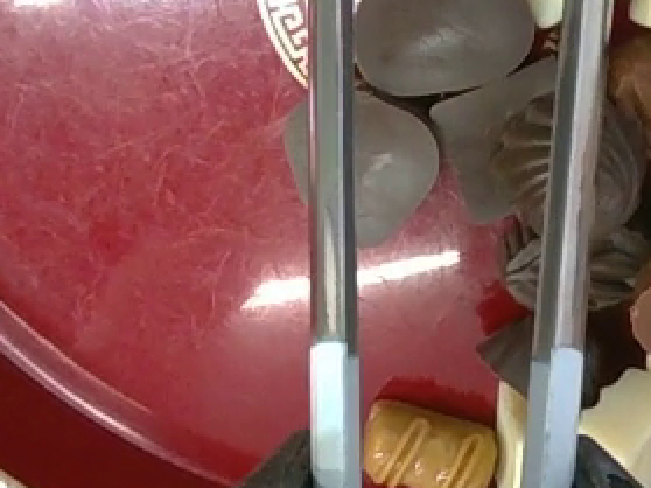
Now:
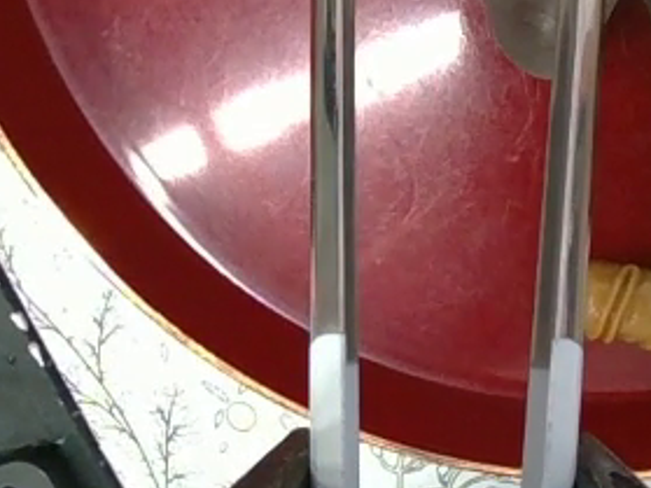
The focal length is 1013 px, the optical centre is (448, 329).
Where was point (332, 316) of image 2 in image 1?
moved
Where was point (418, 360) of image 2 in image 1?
[204, 461]
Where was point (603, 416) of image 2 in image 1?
out of view
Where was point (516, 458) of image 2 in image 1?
out of view
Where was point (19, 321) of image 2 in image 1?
out of view
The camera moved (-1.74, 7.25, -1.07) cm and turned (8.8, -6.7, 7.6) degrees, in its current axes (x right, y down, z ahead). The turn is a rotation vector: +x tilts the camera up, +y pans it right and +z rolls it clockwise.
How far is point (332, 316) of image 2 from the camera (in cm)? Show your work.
Match in image 1: it moved, so can't triangulate
Estimated depth ≈ 12.2 cm
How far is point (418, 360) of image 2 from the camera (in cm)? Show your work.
Match in image 1: (204, 461)
Lens distortion: small
With the camera's turn undone = (204, 461) rotated by (-8.8, 6.7, -7.6) degrees = (350, 643)
Disparity in y = 643 - 360 = 283 px
Pixels from centre = 643 - 329 = 314 px
Depth = (focal length × move down - pixels from centre × move ahead) / disparity = (1013 × 7.25 - 314 × (-1.07)) / 283 = (7344.25 - (-335.98)) / 283 = 7680.23 / 283 = 27.1 cm
